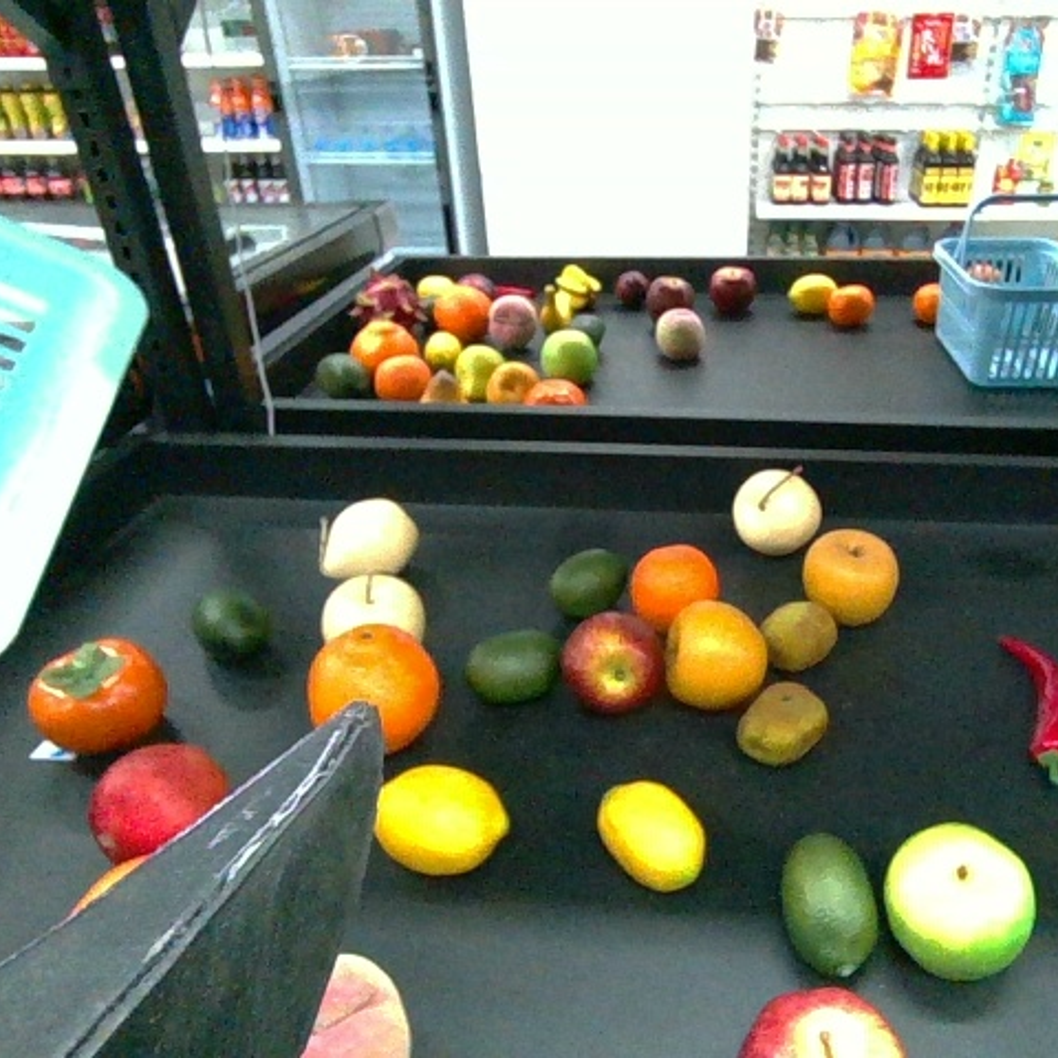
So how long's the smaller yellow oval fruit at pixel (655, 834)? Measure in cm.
8.4
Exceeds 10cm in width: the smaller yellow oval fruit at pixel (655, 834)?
No.
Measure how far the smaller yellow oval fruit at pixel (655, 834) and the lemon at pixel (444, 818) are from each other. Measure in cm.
13.5
